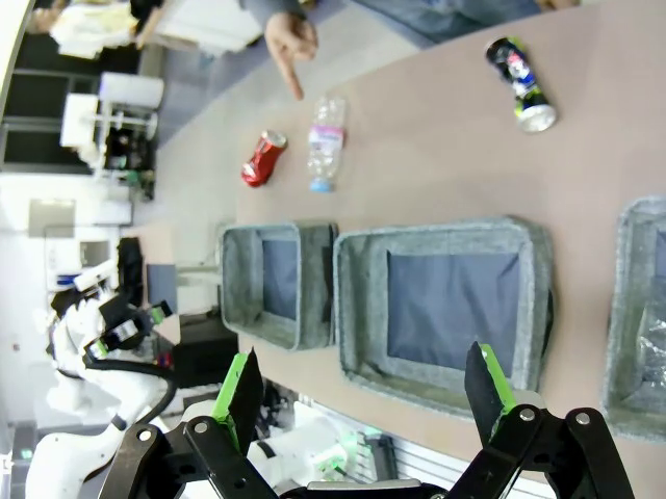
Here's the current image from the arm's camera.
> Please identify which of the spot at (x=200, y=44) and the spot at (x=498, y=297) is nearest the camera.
the spot at (x=498, y=297)
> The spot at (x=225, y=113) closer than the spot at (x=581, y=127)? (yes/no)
no
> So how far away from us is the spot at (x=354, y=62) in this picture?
1.97 metres
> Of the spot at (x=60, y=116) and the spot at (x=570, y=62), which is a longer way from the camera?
the spot at (x=60, y=116)
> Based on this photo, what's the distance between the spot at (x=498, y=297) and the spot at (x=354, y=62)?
1.92 metres
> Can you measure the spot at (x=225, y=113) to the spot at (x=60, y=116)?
4.07 metres
